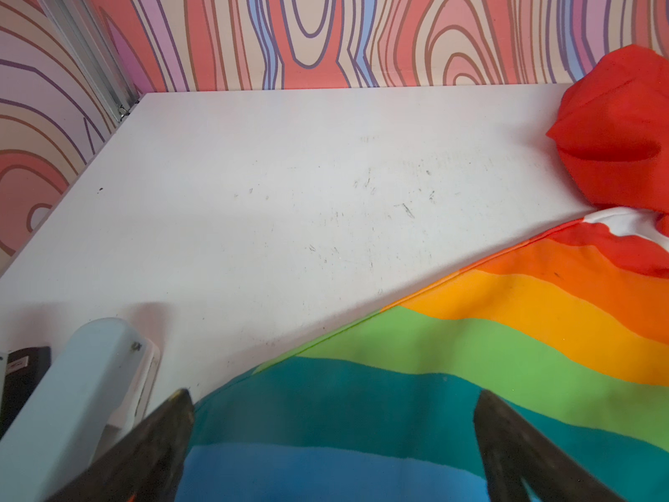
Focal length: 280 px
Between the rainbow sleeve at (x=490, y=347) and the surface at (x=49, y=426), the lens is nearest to the surface at (x=49, y=426).
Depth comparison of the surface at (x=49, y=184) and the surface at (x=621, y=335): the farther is the surface at (x=49, y=184).
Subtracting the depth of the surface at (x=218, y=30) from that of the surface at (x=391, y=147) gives -5.5 centimetres.
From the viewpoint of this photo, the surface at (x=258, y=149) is 29.0 centimetres away.
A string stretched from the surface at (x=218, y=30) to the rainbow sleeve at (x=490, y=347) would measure 42.9 centimetres.
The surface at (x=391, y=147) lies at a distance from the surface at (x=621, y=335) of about 21.8 centimetres.
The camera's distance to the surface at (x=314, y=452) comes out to 12.7 centimetres.
